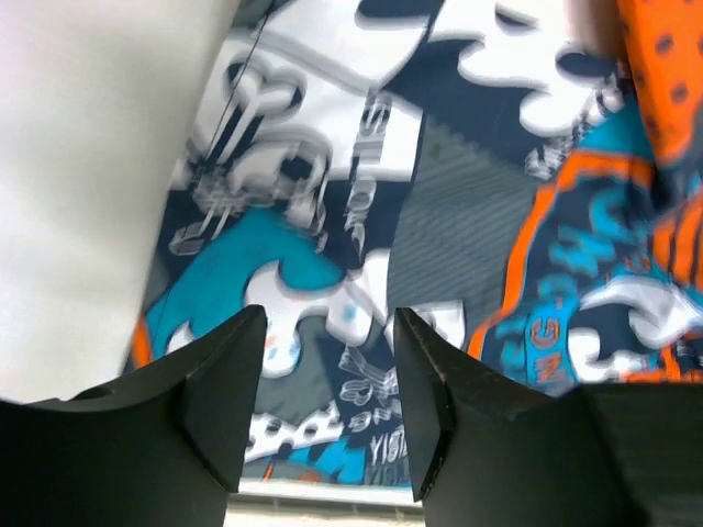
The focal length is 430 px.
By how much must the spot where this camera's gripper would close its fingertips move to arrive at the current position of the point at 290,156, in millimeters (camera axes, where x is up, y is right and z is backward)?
(63, -17, -32)

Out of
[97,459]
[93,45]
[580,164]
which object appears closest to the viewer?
[97,459]

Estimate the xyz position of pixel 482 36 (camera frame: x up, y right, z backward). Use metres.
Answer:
(0.090, 0.054, -0.166)

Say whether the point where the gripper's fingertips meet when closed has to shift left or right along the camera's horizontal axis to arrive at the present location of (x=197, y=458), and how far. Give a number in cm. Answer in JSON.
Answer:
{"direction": "left", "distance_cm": 2.3}

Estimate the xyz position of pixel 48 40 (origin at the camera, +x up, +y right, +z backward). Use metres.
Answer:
(0.074, -0.096, -0.138)

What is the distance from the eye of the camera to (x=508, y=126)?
19.3 centimetres

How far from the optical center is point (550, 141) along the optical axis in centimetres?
20.2

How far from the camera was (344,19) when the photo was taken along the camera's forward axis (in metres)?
0.152

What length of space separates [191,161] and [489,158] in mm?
133

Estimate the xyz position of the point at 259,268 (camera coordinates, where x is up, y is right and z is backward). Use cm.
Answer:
(0.0, -4.1, -21.5)

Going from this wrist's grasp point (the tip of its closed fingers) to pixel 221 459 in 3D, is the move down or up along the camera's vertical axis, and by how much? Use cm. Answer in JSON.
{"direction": "down", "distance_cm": 2.8}

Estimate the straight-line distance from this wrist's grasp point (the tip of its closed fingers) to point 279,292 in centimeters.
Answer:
8.3

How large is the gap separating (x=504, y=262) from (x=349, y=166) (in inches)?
4.29

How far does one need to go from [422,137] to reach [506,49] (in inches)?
1.83

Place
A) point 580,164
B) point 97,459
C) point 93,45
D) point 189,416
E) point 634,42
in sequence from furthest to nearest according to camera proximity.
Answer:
1. point 580,164
2. point 634,42
3. point 93,45
4. point 189,416
5. point 97,459

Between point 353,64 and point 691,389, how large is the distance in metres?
0.157

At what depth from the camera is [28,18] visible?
0.134m

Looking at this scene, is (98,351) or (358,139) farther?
(98,351)

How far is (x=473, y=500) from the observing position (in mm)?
64

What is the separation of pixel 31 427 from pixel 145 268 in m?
0.169

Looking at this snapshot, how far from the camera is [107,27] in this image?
14.0 cm

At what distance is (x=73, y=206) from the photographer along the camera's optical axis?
17.5 cm

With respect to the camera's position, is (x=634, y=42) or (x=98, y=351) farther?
(x=98, y=351)

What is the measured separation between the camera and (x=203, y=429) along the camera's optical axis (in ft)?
0.288

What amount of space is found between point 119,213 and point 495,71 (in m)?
0.168

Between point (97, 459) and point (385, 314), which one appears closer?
point (97, 459)

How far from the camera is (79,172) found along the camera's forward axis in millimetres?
167
